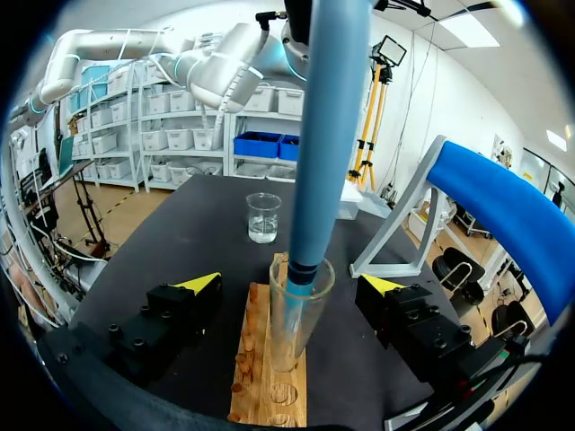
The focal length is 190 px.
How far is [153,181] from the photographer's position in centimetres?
190.2

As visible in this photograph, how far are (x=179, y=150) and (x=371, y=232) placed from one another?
198.2 centimetres

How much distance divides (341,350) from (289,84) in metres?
2.163

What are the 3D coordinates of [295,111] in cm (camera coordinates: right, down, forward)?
(3.1, -83.4, 146.1)

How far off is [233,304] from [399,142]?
2550mm

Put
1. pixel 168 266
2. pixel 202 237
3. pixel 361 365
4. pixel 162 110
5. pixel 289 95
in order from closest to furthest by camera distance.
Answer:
1. pixel 361 365
2. pixel 168 266
3. pixel 202 237
4. pixel 289 95
5. pixel 162 110

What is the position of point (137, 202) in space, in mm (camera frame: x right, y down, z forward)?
(-1819, -87, 1686)

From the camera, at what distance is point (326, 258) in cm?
35.6

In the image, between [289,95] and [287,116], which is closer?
[289,95]

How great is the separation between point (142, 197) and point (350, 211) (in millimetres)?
2366

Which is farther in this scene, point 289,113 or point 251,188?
point 289,113

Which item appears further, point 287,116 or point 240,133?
point 240,133

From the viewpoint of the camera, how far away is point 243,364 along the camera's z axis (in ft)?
0.444

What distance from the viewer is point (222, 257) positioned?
0.323 metres

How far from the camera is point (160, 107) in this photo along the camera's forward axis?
1449mm

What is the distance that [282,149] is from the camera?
1.612 metres

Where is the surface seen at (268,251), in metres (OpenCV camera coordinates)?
(-0.044, 0.080, 0.353)

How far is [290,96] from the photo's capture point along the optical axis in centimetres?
136.8

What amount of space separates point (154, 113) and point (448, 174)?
2.376m

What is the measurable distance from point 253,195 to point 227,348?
273 millimetres

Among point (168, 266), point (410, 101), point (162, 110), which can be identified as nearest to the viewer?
point (168, 266)

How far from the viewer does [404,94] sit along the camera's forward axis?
1.779m

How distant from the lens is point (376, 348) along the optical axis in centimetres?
19.3
